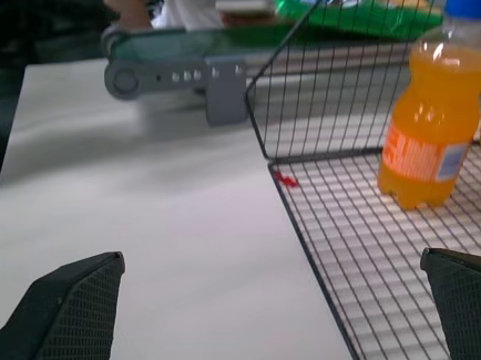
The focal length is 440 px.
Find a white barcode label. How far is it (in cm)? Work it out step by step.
Pixel: (454, 153)
Edge pixels: (443, 181), (458, 144)
Span in the image = sqrt((458 - 443)^2 + (181 - 144)^2) = 40 px
Physical span: about 3.1 cm
Distance = focal length * physical span / span in the image = 440 * 3.1 / 40 = 34.1 cm
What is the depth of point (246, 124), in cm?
47.2
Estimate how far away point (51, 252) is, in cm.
32.5
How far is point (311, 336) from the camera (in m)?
0.272
